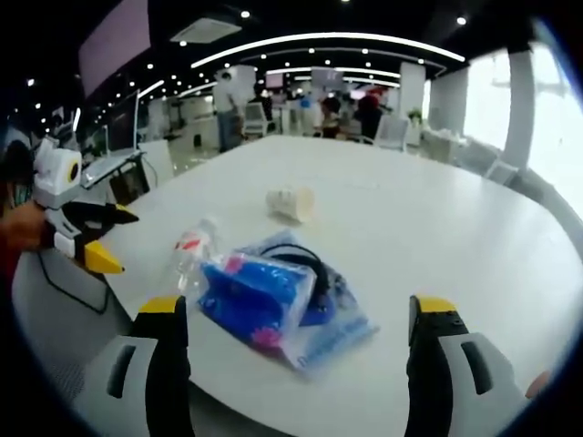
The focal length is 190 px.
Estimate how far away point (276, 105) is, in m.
3.196
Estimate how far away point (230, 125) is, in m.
3.189
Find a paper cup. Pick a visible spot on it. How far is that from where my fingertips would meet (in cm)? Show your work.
Where the fingertips would meet: at (311, 293), depth ≈ 12.8 cm
Paper cup: at (292, 202), depth ≈ 36.3 cm
Ahead = object depth − fingertip depth = 36.3 − 12.8 = 23.5 cm
Right of the fingertips ≈ -1.6 cm
Down from the fingertips ≈ -7.9 cm
Straight-line distance = √(ahead² + right² + down²) = √(23.5² + (-1.6)² + (-7.9)²) = 24.8 cm
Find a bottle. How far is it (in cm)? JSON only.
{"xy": [187, 259], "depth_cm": 23.7}
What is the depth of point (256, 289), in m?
0.194
